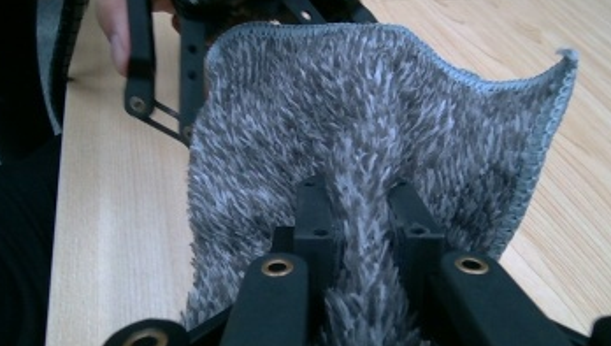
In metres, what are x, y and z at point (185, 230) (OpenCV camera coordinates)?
(-0.067, 0.032, 0.216)

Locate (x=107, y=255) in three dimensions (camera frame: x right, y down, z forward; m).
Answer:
(-0.104, 0.044, 0.204)

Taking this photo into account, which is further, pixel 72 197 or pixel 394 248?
pixel 72 197

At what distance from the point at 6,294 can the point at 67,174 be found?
90 millimetres

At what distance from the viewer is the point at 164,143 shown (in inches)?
10.04

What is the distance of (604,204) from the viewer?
247 millimetres

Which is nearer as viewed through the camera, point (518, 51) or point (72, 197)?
point (72, 197)

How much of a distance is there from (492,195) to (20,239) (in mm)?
304

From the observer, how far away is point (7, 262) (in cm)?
25.9

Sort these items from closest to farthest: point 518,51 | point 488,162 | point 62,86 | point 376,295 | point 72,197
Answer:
point 376,295 → point 488,162 → point 72,197 → point 62,86 → point 518,51

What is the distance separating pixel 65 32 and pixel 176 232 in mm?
146

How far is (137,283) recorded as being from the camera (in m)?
0.196

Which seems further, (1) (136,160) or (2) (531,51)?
(2) (531,51)

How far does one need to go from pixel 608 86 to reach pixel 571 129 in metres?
0.084

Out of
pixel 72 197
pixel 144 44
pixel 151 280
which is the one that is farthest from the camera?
pixel 72 197

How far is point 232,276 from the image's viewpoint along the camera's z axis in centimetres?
9.5

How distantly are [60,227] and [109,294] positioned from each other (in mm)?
52

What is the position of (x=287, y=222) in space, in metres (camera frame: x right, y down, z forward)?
(-0.005, 0.013, 0.102)

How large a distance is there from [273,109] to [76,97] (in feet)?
0.707

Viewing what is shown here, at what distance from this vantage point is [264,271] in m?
0.068

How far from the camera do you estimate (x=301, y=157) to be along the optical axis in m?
0.115

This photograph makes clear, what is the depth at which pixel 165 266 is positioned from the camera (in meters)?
0.203

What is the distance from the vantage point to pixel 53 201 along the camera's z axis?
29.6 cm
